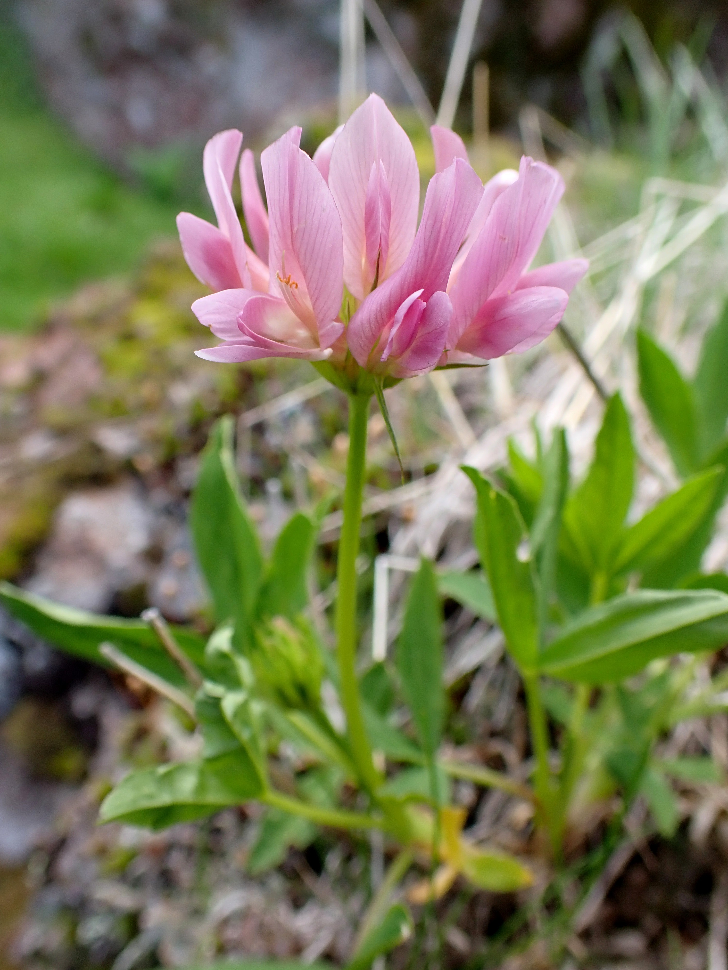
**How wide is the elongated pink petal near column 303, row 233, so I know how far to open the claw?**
0.7 cm

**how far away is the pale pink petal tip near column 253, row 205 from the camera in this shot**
10.7 cm

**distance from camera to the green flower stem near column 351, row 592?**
11.3 cm

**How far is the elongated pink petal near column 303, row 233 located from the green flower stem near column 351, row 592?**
4.1 cm

